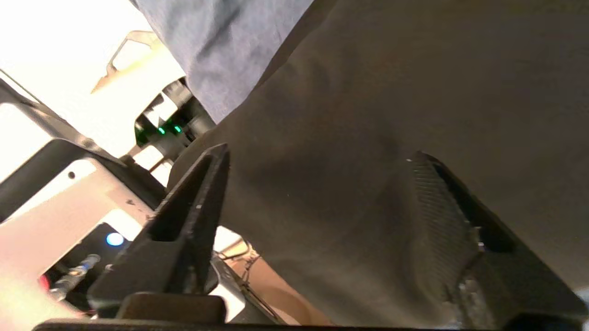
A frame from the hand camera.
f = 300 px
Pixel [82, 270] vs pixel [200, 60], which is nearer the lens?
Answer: Pixel [200, 60]
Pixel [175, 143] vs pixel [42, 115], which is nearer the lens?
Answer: Pixel [42, 115]
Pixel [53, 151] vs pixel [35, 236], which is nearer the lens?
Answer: Pixel [35, 236]
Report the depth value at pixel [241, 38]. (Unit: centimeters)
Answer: 22 centimeters
